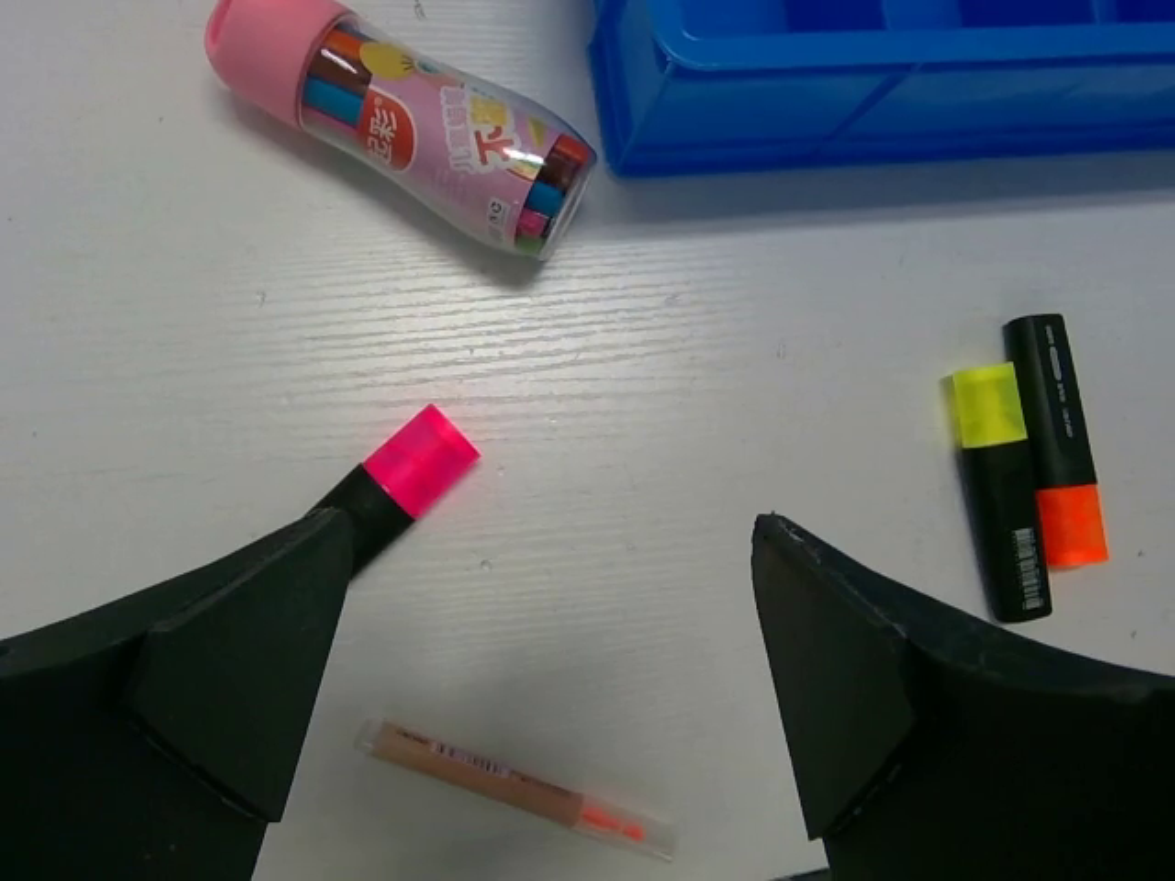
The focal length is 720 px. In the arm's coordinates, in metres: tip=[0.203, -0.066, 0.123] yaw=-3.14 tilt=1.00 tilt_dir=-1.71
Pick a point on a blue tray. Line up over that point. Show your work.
Blue tray: pixel (707, 83)
Spot straight below the gripper: (493, 524)
Error right in the image ≈ 0.056 m
Error up in the image ≈ 0.135 m
Image right, in the arm's axes = (cos(yaw), sin(yaw)) = (cos(-3.14), sin(-3.14)) = (-1.000, -0.002)
Image up, in the arm's axes = (-sin(yaw), cos(yaw)) = (0.002, -1.000)
Move = error right × image right + error up × image up = 0.056 × (-1.000, -0.002) + 0.135 × (0.002, -1.000) = (-0.056, -0.135) m
Goal = tip + move = (0.203, -0.066) + (-0.056, -0.135) = (0.147, -0.201) m
Distance to move = √((-0.056)² + (-0.135)²) = 0.146 m
Lined up to begin with (within 0.02 m)? 0.146 ≥ 0.02, so no
